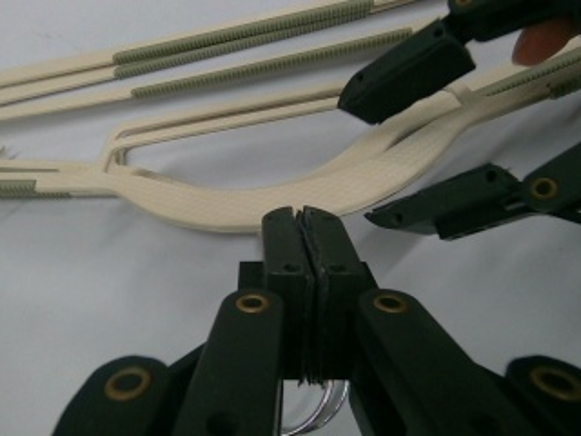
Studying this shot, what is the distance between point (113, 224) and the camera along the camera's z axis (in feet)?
0.612

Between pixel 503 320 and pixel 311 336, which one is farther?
pixel 503 320

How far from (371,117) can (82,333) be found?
0.152 meters

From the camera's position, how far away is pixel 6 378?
162 mm

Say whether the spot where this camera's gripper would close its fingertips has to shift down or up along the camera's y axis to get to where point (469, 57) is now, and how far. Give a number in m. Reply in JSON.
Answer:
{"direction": "up", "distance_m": 0.058}

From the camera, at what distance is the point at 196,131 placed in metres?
0.203

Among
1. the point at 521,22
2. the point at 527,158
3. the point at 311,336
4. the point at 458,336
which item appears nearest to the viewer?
the point at 311,336

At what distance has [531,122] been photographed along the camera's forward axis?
0.188m

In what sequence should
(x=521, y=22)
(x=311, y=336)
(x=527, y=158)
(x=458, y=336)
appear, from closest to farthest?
(x=311, y=336) → (x=521, y=22) → (x=458, y=336) → (x=527, y=158)

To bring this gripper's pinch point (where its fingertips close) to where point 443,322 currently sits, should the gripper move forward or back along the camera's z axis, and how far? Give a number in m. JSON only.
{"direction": "forward", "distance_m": 0.044}

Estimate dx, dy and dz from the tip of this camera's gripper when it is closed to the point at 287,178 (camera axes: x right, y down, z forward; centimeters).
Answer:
(-0.2, -2.6, 7.4)

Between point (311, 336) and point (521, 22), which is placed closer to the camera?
point (311, 336)

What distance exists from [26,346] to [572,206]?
208 millimetres

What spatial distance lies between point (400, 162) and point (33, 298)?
6.76 inches

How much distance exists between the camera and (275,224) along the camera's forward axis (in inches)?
3.86

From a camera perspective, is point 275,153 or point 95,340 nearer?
point 95,340

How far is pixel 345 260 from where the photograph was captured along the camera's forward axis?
0.271 ft

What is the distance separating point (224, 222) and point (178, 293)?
0.131 ft

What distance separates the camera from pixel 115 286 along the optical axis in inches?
6.86

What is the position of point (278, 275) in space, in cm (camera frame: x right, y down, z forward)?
(-0.3, 1.1, 7.9)

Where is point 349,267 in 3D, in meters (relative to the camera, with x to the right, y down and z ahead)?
(0.012, 0.010, 0.080)

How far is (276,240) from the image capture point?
9.1 centimetres

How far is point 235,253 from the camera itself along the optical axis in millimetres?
176

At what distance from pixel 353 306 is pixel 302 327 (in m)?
0.011

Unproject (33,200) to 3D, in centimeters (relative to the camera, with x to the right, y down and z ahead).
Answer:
(-13.5, -0.9, 19.6)

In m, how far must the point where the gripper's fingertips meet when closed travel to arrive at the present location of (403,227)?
0.036

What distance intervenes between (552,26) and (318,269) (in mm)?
118
